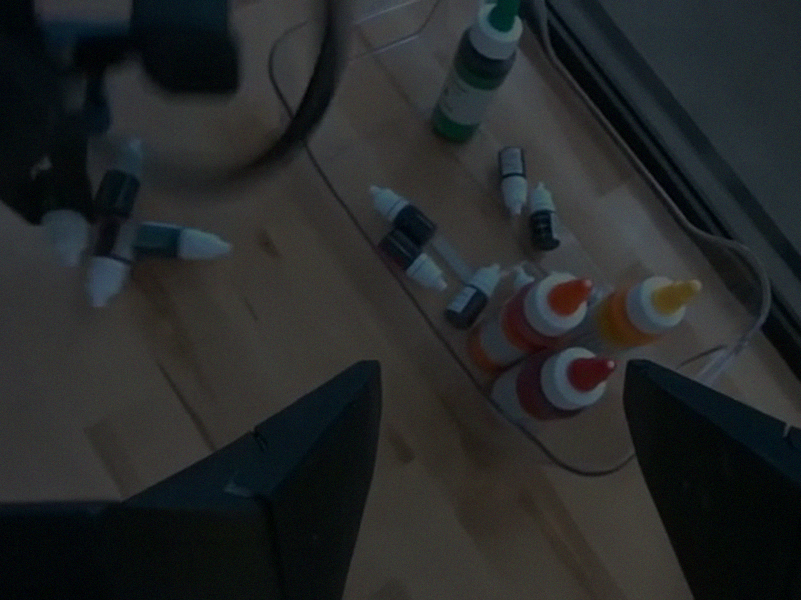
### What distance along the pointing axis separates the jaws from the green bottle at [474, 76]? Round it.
11 in.

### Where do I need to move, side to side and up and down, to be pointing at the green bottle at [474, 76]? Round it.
0 in to the left, then 3 in up.

